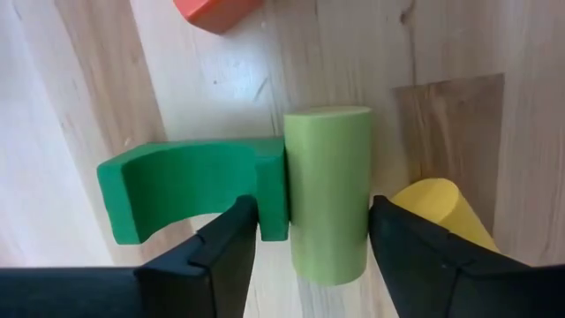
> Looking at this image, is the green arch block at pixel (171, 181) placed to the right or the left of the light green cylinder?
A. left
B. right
A
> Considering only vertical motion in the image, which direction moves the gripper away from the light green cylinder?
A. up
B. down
B
